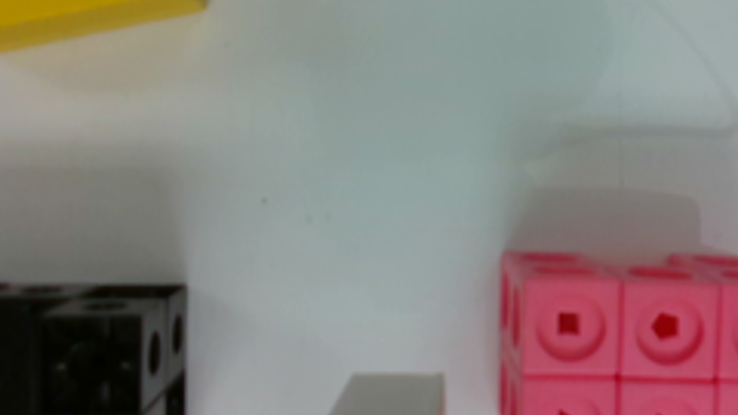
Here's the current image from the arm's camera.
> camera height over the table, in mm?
220 mm.
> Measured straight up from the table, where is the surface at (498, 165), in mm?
0 mm.
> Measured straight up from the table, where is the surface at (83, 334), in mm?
35 mm.
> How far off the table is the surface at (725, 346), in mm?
39 mm.
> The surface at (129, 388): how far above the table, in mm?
34 mm.
